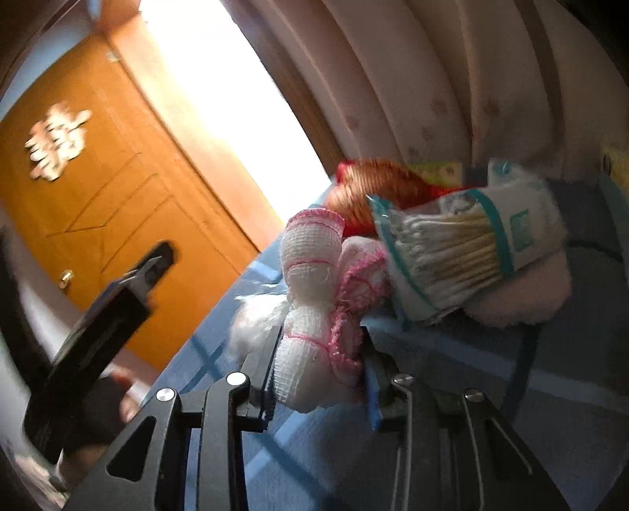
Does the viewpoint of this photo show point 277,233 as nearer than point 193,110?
No

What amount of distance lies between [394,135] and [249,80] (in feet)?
2.369

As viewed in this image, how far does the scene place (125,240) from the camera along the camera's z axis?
2.401 ft

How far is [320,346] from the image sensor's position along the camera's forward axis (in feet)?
0.286

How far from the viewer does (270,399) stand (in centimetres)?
7.4

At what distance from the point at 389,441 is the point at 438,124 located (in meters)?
0.268

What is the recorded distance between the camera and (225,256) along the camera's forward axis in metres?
1.066

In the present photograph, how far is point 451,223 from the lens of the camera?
0.096 meters

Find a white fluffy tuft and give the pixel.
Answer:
[252, 322]

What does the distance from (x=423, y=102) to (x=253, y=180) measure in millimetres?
1044

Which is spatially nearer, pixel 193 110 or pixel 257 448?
pixel 257 448

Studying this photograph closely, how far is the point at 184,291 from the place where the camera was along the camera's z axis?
954 mm

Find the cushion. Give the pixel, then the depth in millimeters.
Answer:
(377, 185), 142 millimeters

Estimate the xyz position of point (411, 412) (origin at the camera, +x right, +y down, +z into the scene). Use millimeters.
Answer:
(28, 41, 57)

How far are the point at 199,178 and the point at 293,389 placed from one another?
41.95 inches

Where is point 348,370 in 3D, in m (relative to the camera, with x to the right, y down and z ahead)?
(0.012, 0.038, 0.087)

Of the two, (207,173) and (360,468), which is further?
(207,173)

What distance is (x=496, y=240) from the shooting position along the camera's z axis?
8.9cm

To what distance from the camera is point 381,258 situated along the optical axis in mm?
109
